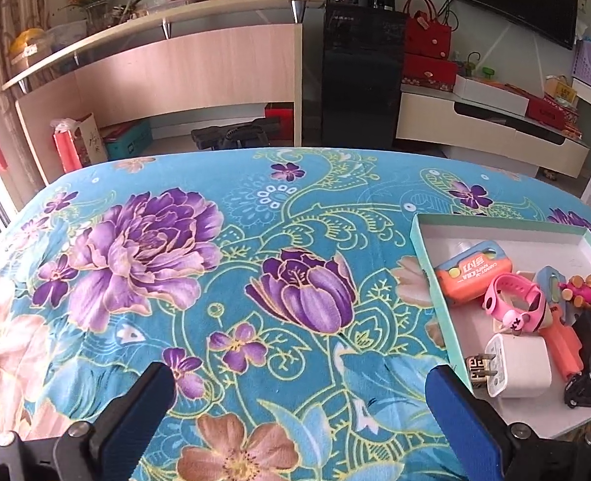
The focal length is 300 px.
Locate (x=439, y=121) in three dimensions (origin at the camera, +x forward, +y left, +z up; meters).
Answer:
(1.214, -0.656, 0.568)

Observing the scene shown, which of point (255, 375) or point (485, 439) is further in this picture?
point (255, 375)

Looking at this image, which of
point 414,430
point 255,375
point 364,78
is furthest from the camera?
point 364,78

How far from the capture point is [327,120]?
48.97 inches

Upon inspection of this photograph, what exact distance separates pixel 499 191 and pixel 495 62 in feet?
5.15

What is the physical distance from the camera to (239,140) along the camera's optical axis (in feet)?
3.63

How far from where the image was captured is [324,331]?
0.727 feet

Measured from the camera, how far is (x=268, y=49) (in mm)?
1181

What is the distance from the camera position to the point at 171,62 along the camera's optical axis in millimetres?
1198

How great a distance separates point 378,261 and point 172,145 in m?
1.59

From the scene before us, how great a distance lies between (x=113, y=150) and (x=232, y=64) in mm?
732

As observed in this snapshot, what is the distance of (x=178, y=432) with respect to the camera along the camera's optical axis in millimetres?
157

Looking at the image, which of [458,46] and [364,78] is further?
[458,46]

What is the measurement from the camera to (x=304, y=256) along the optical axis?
0.928 feet

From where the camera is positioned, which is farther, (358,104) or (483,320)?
(358,104)

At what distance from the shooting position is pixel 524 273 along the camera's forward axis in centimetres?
19.8

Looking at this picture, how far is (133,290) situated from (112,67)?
1.54m

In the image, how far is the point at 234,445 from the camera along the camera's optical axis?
0.15 meters

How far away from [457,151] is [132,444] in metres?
1.65

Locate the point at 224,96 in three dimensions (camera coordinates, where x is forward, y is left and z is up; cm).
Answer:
(134.5, 34.7, 71.5)

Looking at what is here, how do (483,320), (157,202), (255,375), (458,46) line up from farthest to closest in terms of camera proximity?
(458,46) > (157,202) > (483,320) > (255,375)

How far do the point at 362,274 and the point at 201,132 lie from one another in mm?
1248

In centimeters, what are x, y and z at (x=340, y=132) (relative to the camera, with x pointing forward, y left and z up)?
(127.3, -19.5, 48.2)
